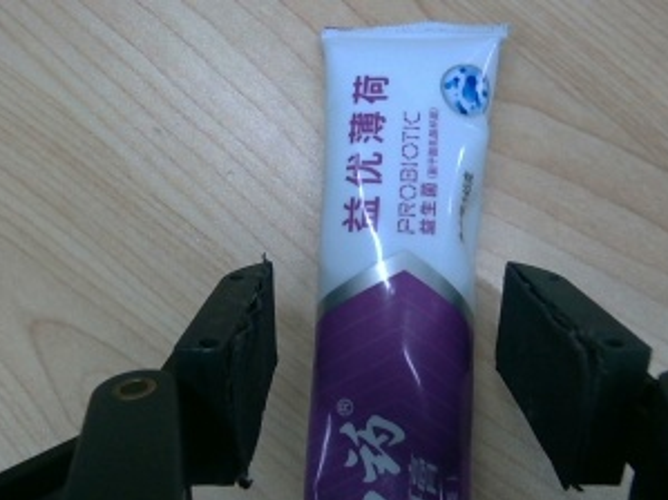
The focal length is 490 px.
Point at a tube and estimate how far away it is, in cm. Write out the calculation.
Position in the image: (409, 72)
Opposite edges: (320, 276), (472, 282)
Size in pixels = √((472 - 320)² + (282 - 276)²) = 152 px
True size ≈ 3.3 cm
Distance from the camera = focal length × true size / size in pixels = 490 × 3.3 / 152 = 10.6 cm
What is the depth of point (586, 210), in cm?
11.9
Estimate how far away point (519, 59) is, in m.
0.126
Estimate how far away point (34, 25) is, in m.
0.136
